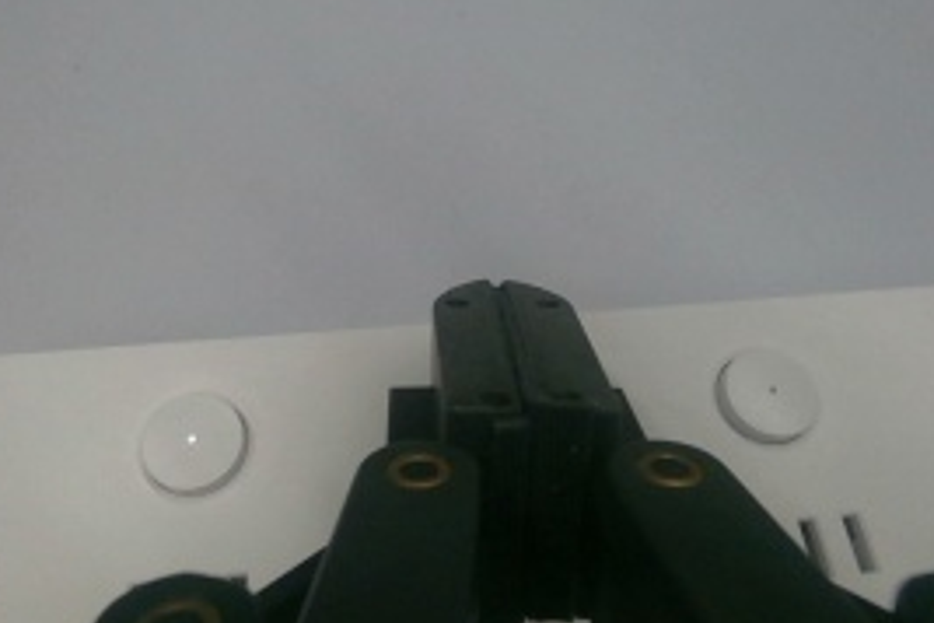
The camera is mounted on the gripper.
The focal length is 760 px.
If a divider were set up midway between the button @ column 194, row 439 and the white power strip, which compartment would the button @ column 194, row 439 end up in, from the camera's view: left or right?
Left
Suppose the white power strip stays put and the button @ column 194, row 439 is blown away from it. Would the button @ column 194, row 439 drift to the right in the photo?
No
